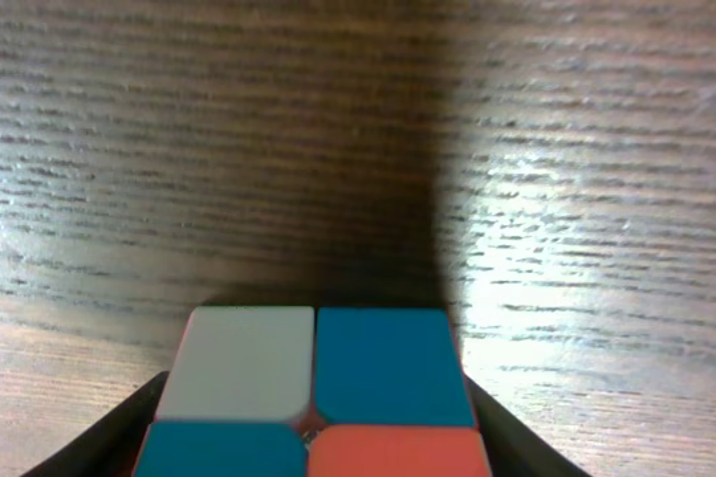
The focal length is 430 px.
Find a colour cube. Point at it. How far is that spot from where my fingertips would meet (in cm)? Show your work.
Where the fingertips would meet: pixel (294, 394), depth ≈ 9.5 cm
Colour cube: pixel (292, 372), depth ≈ 7.3 cm
Ahead = object depth - fingertip depth = 7.3 - 9.5 = -2.2 cm
Right of the fingertips ≈ 0.0 cm
Down from the fingertips ≈ -1.2 cm
Total distance = √(ahead² + right² + down²) = √((-2.2)² + 0.0² + (-1.2)²) = 2.5 cm
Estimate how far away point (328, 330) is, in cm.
8.0
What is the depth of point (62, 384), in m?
0.108
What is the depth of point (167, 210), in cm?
7.4
